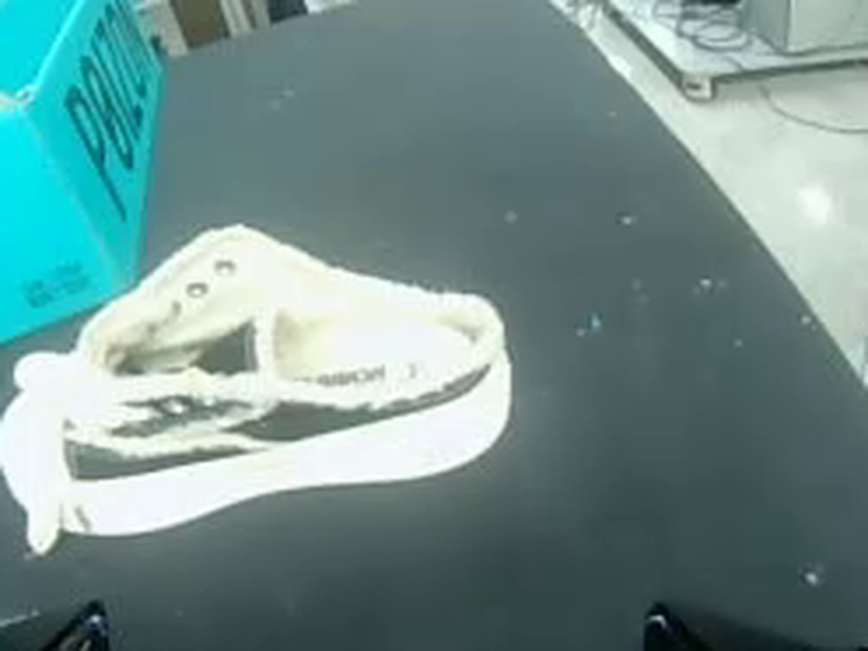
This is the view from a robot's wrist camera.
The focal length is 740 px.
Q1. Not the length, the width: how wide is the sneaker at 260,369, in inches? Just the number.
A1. 4.7

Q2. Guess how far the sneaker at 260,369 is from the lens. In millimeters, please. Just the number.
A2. 299

